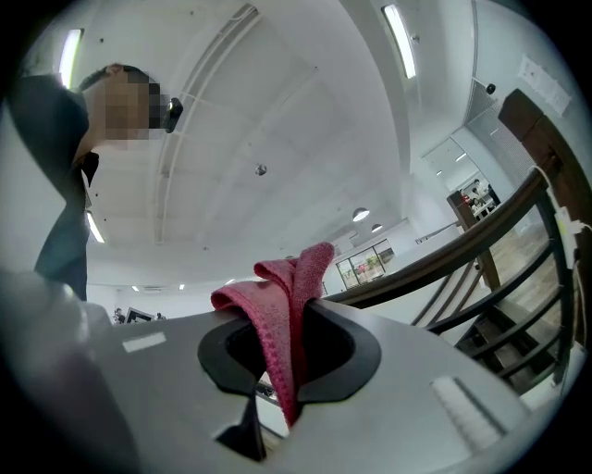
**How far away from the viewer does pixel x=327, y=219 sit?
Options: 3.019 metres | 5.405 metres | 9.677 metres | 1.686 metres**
5.405 metres

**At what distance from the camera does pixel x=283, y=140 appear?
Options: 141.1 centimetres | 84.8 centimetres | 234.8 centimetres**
234.8 centimetres

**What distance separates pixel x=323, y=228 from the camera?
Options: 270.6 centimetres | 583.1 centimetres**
583.1 centimetres

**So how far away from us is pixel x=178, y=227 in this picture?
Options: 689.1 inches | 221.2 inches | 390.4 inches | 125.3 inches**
125.3 inches

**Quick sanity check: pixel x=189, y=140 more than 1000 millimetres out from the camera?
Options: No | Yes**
Yes

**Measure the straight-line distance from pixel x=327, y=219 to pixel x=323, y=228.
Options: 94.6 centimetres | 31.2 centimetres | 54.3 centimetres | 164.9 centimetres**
54.3 centimetres

